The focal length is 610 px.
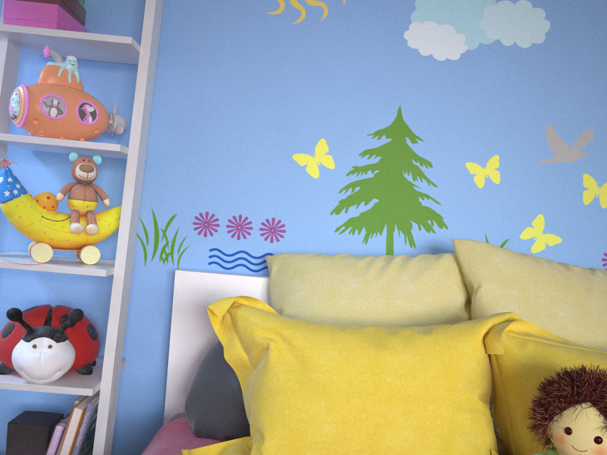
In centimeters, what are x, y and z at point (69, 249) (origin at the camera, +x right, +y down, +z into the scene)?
(-60, 6, 158)

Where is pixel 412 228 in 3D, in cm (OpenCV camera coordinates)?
(32, 0, 180)

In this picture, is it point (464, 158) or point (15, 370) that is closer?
point (15, 370)

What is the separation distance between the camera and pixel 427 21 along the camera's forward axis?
1785mm

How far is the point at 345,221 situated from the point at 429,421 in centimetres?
79

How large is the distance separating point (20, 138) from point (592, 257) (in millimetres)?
1605

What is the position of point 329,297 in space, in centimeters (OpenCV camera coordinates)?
(6, 17, 150)

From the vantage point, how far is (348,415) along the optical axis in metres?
1.11

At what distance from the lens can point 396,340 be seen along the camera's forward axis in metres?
1.20

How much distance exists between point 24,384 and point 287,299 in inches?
25.8

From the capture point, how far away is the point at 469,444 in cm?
113

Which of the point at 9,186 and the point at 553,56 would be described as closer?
the point at 9,186

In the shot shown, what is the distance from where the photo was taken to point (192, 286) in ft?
5.62

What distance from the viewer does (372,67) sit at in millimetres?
1787

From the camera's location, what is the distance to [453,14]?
179 centimetres

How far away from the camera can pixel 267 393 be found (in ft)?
3.83

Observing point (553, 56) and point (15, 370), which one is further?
point (553, 56)

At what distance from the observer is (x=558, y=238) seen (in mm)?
1797

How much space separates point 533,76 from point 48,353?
151 cm

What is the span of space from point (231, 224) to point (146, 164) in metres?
0.30

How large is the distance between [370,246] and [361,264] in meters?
0.24
